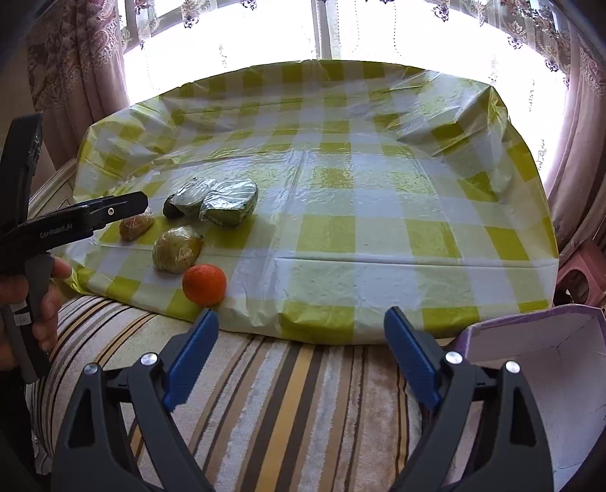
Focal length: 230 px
Q: Where along the depth axis is pixel (175, 77), counting from the camera in metres? Return JSON.
A: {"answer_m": 0.527}
Q: More than 0.4 m between the camera and the single orange at (205, 285)? Return JSON.
A: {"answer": false}
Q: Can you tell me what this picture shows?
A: A robot or hand-held gripper with blue-padded jaws faces a striped cushioned seat and a checked plastic cloth with a few small items on it, while a hand holds another black device at the left and curtained windows let in light behind.
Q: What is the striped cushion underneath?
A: The striped cushion is under the edge of the yellow-green and white checked cloth.
Q: Is pixel (286, 159) nearer than 0.5 m to the camera or not? Return JSON.
A: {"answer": true}
